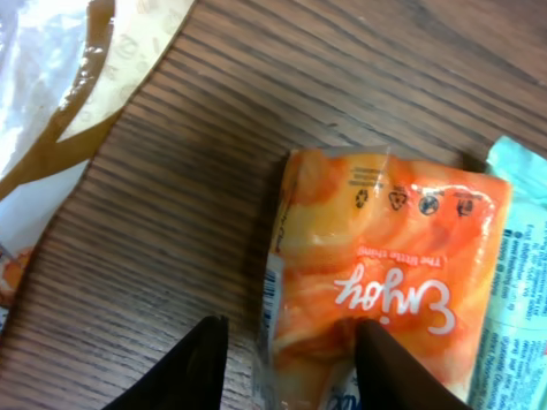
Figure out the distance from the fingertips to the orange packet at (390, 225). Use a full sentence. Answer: The orange packet at (390, 225) is located 1.5 in from the end effector's fingertips.
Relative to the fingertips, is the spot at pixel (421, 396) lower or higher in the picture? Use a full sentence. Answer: The spot at pixel (421, 396) is lower in the picture.
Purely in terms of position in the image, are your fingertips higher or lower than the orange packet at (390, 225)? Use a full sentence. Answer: In the image, the fingertips appear lower than the orange packet at (390, 225).
